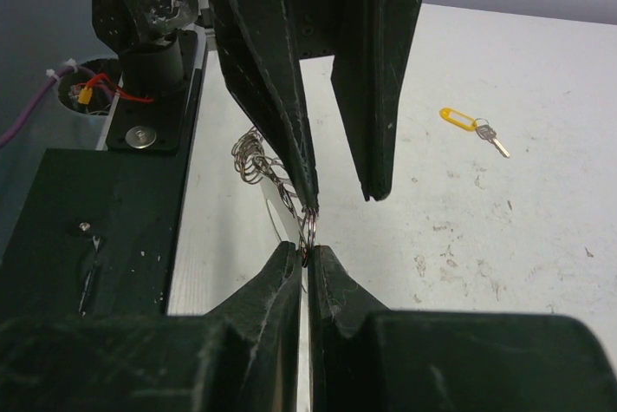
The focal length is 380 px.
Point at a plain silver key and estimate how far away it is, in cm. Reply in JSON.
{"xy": [486, 134], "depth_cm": 47.1}
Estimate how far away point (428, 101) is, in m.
0.488
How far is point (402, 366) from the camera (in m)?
0.032
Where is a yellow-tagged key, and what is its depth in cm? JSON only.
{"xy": [451, 114], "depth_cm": 48.0}
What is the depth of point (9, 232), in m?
0.320
